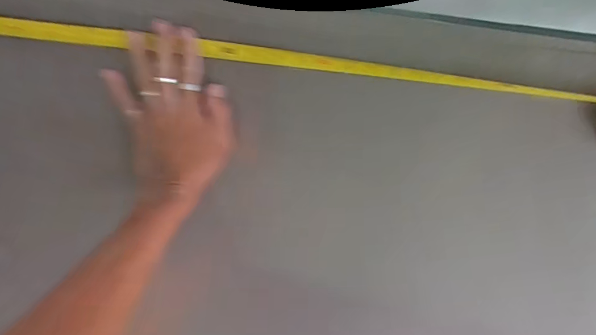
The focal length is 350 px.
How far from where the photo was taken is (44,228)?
1.367ft

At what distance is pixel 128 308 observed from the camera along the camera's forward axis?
28.4cm

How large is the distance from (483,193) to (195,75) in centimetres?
44.6

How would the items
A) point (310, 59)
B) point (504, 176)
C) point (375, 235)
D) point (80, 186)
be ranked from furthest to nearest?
point (375, 235), point (504, 176), point (80, 186), point (310, 59)

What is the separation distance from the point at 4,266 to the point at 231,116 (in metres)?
0.287

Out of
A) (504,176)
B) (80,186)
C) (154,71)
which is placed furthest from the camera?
(504,176)

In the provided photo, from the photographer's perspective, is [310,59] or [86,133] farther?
[86,133]

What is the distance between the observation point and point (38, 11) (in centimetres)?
37.0

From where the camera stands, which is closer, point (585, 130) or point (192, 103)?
point (192, 103)

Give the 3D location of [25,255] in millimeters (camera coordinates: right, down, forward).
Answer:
(-297, 95, 402)

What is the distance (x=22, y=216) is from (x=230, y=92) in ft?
0.879

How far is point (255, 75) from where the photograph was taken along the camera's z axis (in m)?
0.394

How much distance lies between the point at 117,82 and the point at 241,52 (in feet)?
0.439

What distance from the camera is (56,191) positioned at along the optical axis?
1.412 ft

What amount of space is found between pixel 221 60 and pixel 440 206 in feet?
1.310

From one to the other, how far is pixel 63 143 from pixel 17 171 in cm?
5.5

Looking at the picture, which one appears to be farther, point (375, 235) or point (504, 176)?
point (375, 235)

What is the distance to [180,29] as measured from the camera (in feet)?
1.192

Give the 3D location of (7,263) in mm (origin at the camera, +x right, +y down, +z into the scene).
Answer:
(-308, 101, 393)

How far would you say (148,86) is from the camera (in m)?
0.366

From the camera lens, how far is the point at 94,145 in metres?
0.471

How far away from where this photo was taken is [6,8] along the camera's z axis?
0.363 metres

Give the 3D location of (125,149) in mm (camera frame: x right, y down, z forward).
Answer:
(-189, -21, 397)
